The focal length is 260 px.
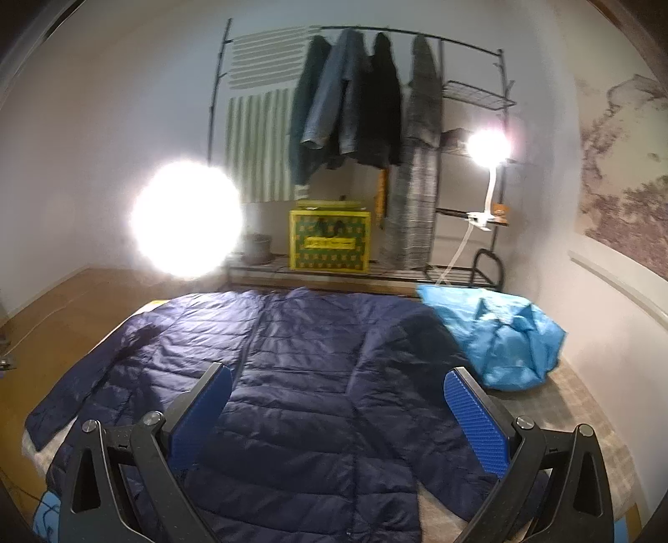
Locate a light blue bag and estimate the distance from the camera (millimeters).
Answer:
(497, 334), 398 millimeters

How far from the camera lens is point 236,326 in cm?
54.4

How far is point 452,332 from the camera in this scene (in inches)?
16.67

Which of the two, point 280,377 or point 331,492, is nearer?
point 331,492

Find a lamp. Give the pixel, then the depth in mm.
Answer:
(487, 144), 727 mm

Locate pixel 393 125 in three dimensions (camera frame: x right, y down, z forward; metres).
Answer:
(0.210, -0.556, 0.730)

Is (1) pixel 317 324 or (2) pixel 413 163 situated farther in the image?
(2) pixel 413 163

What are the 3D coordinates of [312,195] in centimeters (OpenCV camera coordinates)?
(-9.5, -44.2, 116.4)

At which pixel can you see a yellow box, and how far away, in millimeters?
(330, 242), 1067 millimeters

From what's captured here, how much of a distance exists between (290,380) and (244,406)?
0.305 ft

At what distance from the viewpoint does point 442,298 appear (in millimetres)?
518

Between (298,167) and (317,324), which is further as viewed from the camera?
(298,167)

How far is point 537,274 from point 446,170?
2.733 ft

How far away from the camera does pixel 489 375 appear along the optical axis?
0.36 meters

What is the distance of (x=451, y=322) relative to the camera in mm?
447

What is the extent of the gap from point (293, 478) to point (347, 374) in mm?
209

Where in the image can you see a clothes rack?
(399,31)

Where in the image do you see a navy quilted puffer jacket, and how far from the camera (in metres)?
(309, 376), 0.412 metres

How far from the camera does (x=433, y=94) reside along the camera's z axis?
0.64 metres

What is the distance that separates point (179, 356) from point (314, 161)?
751mm

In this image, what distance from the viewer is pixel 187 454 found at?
0.06 metres

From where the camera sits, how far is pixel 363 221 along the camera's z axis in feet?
3.37
